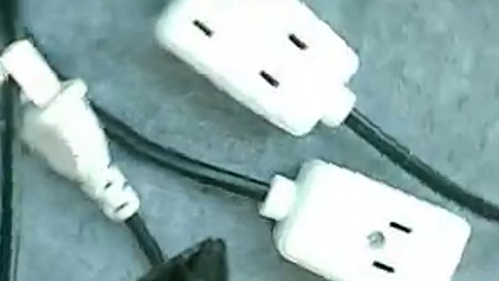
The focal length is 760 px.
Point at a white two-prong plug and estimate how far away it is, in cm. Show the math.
Location: (61, 123)
Endpoints: (20, 41), (97, 204)
Apparent span = √((97 − 20)² + (204 − 41)²) = 180 px
Real span ≈ 4.7 cm
Depth = focal length × real span ÷ apparent span = 760 × 4.7 ÷ 180 = 19.8 cm
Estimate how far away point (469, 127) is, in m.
0.233
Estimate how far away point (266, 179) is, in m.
0.219
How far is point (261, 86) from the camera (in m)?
0.194
